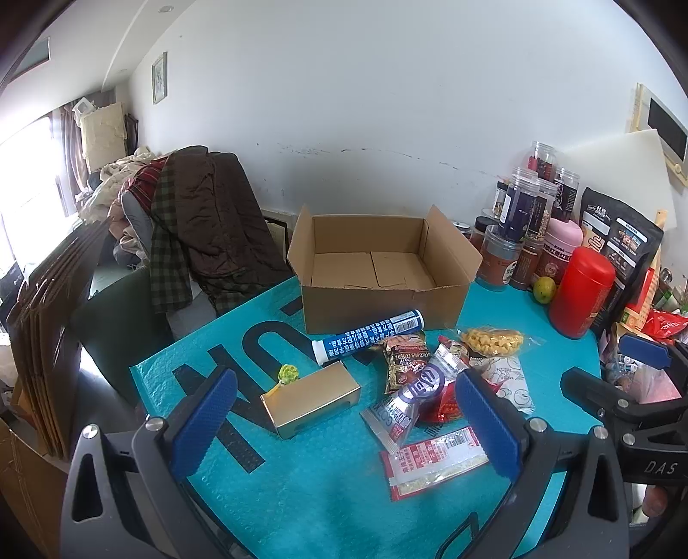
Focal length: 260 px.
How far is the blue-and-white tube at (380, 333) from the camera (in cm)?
32.6
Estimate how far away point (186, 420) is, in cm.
6.7
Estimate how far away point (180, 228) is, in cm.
63.8
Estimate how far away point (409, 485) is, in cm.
20.2
